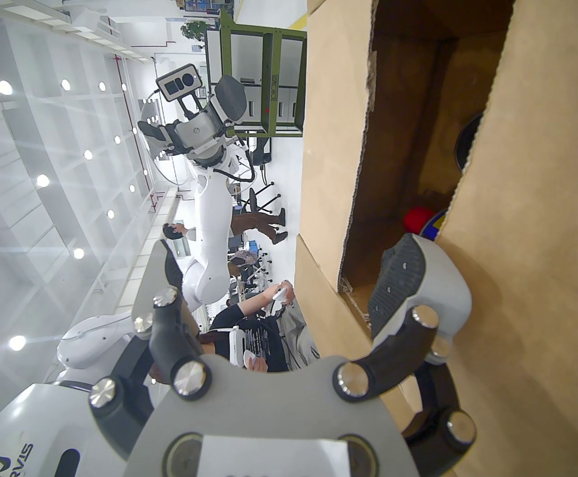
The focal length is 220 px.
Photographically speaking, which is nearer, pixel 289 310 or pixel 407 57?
pixel 407 57

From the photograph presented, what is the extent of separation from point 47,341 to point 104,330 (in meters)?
5.274

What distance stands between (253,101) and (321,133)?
1754mm

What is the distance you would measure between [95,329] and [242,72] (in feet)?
5.671

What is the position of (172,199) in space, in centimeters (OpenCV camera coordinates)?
(-317.4, -90.9, 626.8)

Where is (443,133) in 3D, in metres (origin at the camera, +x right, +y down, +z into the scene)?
(0.182, -0.109, 0.228)

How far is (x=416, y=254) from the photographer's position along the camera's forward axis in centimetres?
8.4

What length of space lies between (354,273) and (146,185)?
7515 millimetres

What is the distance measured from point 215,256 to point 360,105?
475 millimetres

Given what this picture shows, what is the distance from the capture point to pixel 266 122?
1.589 meters

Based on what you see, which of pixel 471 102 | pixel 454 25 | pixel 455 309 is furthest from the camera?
pixel 471 102

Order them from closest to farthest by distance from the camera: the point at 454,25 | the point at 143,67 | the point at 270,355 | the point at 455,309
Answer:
the point at 455,309 < the point at 454,25 < the point at 270,355 < the point at 143,67

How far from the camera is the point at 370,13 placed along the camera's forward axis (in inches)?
4.22

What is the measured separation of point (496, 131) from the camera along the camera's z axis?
69mm

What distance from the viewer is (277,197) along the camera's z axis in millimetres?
3182

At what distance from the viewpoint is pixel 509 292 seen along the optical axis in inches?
2.85

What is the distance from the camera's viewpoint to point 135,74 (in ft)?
18.277

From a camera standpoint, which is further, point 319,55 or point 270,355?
point 270,355

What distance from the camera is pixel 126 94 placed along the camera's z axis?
570.9cm

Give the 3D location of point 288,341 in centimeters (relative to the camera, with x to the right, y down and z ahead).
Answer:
(3.4, 50.6, 97.5)

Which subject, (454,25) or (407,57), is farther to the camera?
(407,57)

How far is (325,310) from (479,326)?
0.164m

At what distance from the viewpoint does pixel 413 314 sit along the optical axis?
0.069m
